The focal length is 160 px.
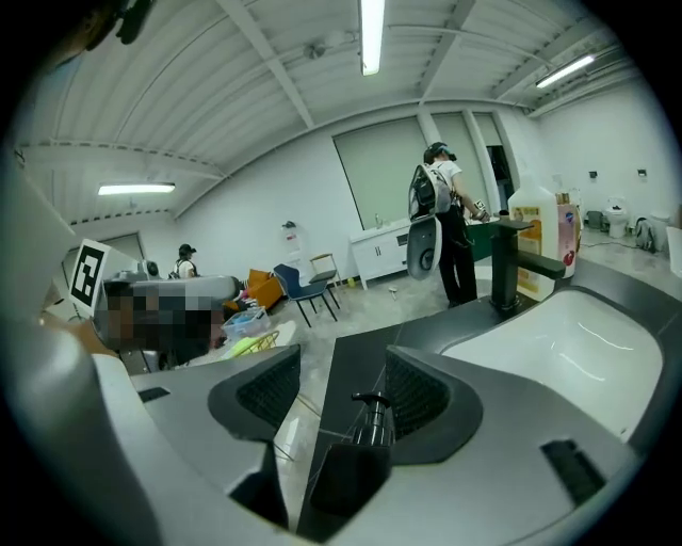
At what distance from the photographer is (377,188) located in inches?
98.18

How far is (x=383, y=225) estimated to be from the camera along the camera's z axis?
8.289 ft

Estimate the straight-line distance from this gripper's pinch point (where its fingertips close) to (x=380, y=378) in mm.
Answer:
201

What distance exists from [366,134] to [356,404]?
327.1 cm

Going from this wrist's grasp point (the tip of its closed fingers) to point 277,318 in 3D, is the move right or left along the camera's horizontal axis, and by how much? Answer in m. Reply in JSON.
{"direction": "left", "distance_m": 1.000}

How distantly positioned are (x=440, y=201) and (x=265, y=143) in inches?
111.13

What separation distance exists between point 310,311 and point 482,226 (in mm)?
2846

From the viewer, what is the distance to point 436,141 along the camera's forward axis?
6.702 ft

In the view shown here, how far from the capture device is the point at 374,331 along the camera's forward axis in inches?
14.35

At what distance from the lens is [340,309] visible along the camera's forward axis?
2.063 meters

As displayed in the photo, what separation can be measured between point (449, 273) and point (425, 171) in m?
0.887

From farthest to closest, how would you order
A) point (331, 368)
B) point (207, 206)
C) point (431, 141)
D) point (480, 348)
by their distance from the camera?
1. point (207, 206)
2. point (431, 141)
3. point (331, 368)
4. point (480, 348)

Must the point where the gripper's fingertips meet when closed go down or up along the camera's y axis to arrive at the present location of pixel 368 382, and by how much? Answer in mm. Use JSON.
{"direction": "down", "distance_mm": 137}

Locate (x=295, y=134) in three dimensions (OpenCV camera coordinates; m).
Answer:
(-0.728, -2.174, 2.079)

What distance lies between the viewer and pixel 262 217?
106.69 inches

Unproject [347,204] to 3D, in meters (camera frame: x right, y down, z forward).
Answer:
(0.109, -1.095, 2.535)

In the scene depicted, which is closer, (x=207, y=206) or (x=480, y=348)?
(x=480, y=348)

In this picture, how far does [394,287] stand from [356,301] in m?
0.561

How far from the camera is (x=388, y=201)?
8.321ft

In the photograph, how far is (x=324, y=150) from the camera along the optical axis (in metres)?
2.318

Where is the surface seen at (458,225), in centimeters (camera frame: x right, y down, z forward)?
(88.0, -33.9, 103.0)

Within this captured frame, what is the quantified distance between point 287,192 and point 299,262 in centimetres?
125.3

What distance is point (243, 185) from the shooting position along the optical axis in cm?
257.4

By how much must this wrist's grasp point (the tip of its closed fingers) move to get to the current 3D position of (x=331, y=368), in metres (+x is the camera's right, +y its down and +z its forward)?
(-0.012, 0.143, 0.188)

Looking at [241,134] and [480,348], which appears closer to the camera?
[480,348]

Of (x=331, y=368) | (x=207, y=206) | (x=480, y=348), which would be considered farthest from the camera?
(x=207, y=206)
